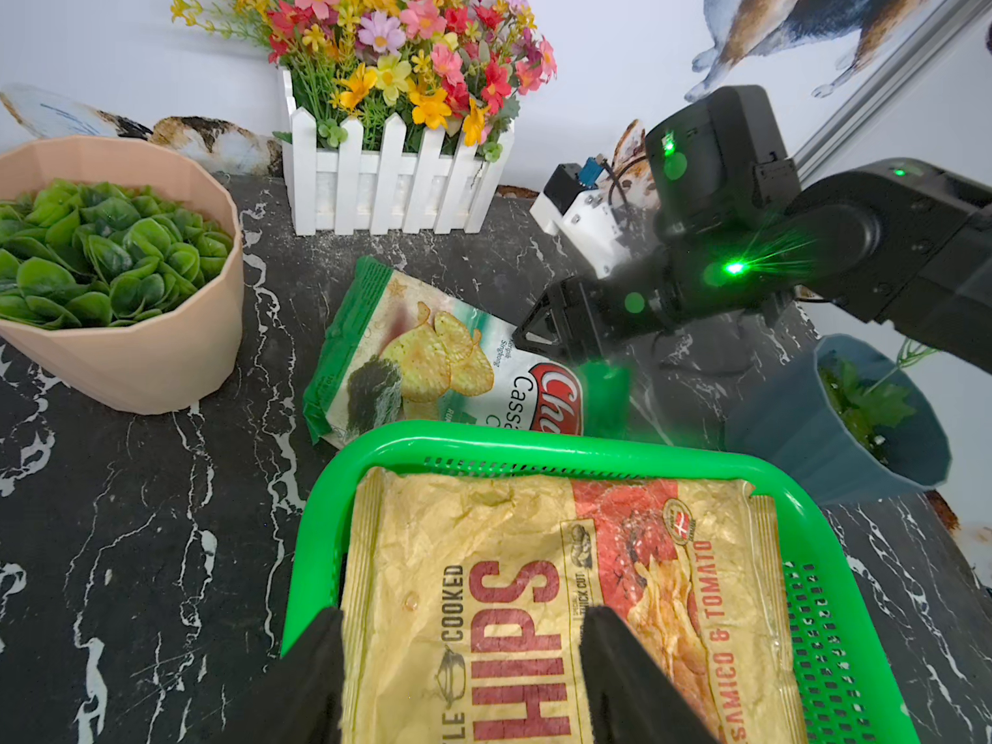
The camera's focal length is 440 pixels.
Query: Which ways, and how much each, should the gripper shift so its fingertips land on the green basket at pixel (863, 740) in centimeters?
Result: Right: 25.0 cm, down: 22.7 cm, forward: 8.9 cm
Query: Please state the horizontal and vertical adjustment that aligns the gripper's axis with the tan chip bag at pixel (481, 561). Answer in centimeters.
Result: Right: 0.6 cm, down: 11.9 cm
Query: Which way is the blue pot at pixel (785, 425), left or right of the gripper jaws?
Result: Right
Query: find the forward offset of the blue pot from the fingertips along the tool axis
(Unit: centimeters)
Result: 26.5 cm
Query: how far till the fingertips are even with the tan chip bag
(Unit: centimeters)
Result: 12.6 cm
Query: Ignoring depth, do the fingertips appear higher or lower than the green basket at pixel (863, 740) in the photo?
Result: Higher
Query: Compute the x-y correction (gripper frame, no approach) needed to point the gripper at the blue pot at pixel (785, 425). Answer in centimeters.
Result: Right: 27.8 cm, down: 11.7 cm
